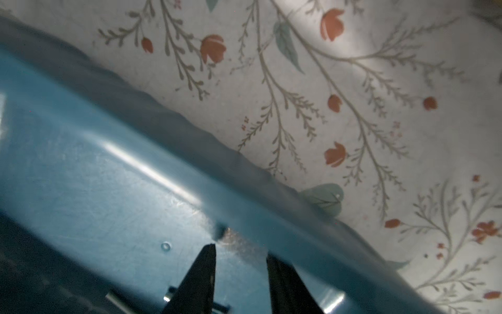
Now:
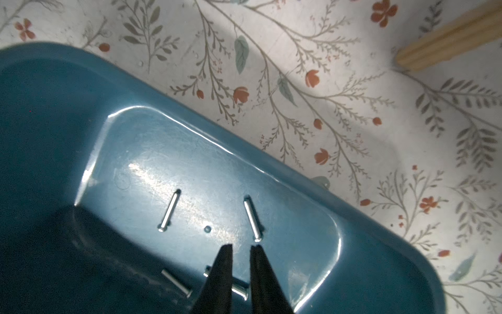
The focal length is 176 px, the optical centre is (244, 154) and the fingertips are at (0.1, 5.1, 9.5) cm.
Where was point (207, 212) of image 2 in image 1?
[165, 226]
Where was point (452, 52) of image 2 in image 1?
out of view
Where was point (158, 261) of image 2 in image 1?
[101, 281]
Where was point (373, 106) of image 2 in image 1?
[427, 78]
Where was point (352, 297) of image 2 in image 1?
out of view
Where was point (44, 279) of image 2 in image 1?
out of view
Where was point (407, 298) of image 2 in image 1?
out of view
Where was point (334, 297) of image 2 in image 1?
out of view
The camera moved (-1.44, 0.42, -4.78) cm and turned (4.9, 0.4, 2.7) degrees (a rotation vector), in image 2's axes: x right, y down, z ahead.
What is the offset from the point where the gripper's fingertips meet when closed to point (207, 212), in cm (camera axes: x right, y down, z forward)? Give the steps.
In image 1: (165, 226)
Lens distortion: small
Corrected for the turn = (165, 226) rotated by (-4.9, -0.4, -2.7) degrees = (164, 248)
Parallax in x = 164 - 207 = -43 px
Pixels from centre = 164 - 244 = -80 px
Depth = (focal length · move right - pixels from centre · move ahead) / parallax = (176 · (-1.44) - (-80) · (-4.78)) / (-43) = (-253.44 - 382.4) / (-43) = -635.84 / (-43) = 14.8 cm
Right of the camera ≈ -3.1 cm
Down from the camera ≈ 4.5 cm
From the fingertips = (right, down, depth) - fingertips = (-3.1, 4.5, 14.8) - (0.1, 5.1, 9.5) = (-3.2, -0.6, 5.3) cm
Between the fingers? no
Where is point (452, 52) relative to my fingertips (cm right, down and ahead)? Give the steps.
In image 1: out of view, so can't triangulate
Depth by eye ≈ 10.2 cm
Right of the camera ≈ 12.1 cm
Down from the camera ≈ -5.5 cm
From the fingertips = (right, down, depth) - fingertips = (12.1, -5.5, 10.2) - (0.1, 5.1, 9.5) = (12.0, -10.6, 0.7) cm
Between the fingers? no
